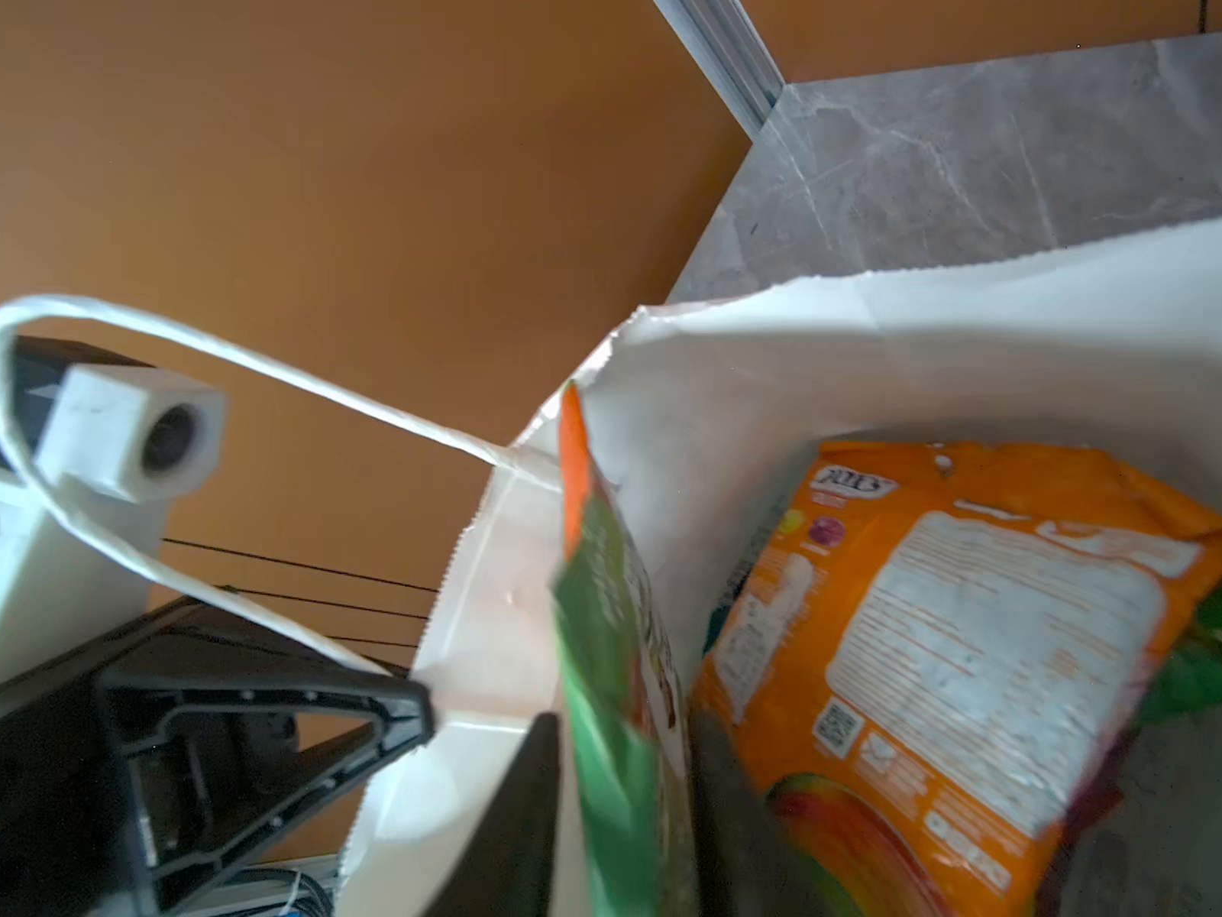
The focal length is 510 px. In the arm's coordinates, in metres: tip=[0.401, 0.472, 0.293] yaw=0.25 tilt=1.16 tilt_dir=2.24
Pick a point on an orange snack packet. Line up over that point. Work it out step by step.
Orange snack packet: pixel (964, 606)
Going straight down, the gripper lands at: (818, 745)
Gap right in the image ≈ 0.046 m
Gap up in the image ≈ 0.031 m
Image right, in the arm's axes = (cos(yaw), sin(yaw)) = (cos(0.25), sin(0.25)) = (0.969, 0.247)
Image up, in the arm's axes = (-sin(yaw), cos(yaw)) = (-0.247, 0.969)
Move = gap right × image right + gap up × image up = 0.046 × (0.969, 0.247) + 0.031 × (-0.247, 0.969) = (0.037, 0.041) m
Target = tip + move = (0.401, 0.472) + (0.037, 0.041) = (0.438, 0.513) m
Distance to move = √(0.037² + 0.041²) = 0.055 m
Lined up before moving (within 0.02 m)? 0.055 ≥ 0.02, so no
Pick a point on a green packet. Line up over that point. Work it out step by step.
Green packet: pixel (643, 762)
Going straight down, the gripper lands at: (818, 745)
Gap right in the image ≈ 0.024 m (measured in the arm's xy plane; from this camera angle, the point appears left of the landing spot)
Gap up in the image ≈ -0.003 m
Image right, in the arm's axes = (cos(yaw), sin(yaw)) = (cos(0.25), sin(0.25)) = (0.969, 0.247)
Image up, in the arm's axes = (-sin(yaw), cos(yaw)) = (-0.247, 0.969)
Move = gap right × image right + gap up × image up = 0.024 × (0.969, 0.247) + (-0.003) × (-0.247, 0.969) = (0.024, 0.003) m
Target = tip + move = (0.401, 0.472) + (0.024, 0.003) = (0.425, 0.475) m
Distance to move = √(0.024² + 0.003²) = 0.024 m
Lined up before moving (within 0.02 m)? 0.024 ≥ 0.02, so no
